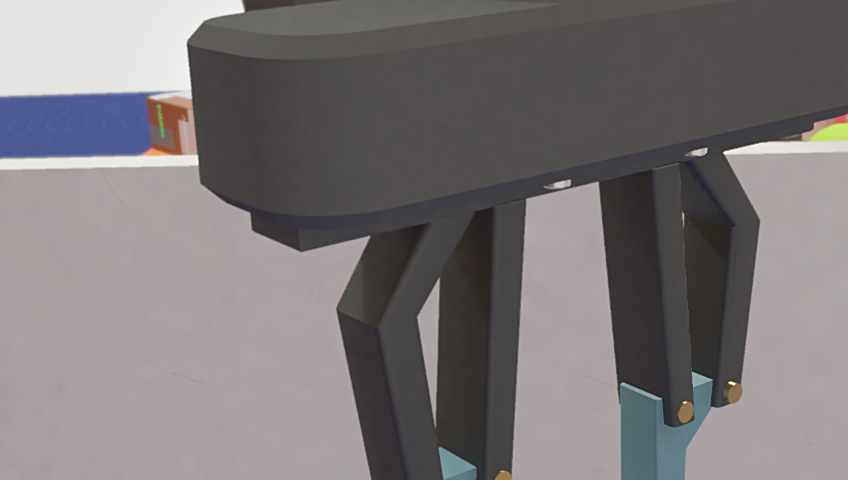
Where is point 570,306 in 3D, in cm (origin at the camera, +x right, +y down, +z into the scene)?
(6.8, 3.1, 60.4)

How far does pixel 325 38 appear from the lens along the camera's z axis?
0.636ft

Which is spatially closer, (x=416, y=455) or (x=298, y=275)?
(x=416, y=455)

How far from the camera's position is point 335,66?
193 millimetres

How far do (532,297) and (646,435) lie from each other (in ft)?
1.073

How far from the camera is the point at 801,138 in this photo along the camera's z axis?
1.082 meters

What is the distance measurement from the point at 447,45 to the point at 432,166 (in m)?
0.019

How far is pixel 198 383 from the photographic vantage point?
646 mm

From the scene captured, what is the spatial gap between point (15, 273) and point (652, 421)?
1.462ft

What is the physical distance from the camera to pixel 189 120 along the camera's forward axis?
118.7cm

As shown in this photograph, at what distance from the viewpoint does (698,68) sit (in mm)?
234

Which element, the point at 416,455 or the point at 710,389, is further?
the point at 710,389

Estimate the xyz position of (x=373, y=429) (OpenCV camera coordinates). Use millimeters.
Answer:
(-9, 35, 241)

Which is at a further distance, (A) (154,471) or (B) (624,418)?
(A) (154,471)

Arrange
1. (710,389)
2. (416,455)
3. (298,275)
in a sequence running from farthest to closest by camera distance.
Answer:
(298,275)
(710,389)
(416,455)

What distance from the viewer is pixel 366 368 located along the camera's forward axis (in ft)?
0.769

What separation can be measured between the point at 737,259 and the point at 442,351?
6.9cm

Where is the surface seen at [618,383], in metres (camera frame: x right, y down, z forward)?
(0.043, 0.031, 0.285)

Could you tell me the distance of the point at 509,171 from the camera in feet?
0.701

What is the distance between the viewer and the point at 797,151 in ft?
1.864

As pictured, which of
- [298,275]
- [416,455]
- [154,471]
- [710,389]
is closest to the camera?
[416,455]

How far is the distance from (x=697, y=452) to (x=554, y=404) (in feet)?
0.233

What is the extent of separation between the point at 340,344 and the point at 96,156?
4344 millimetres
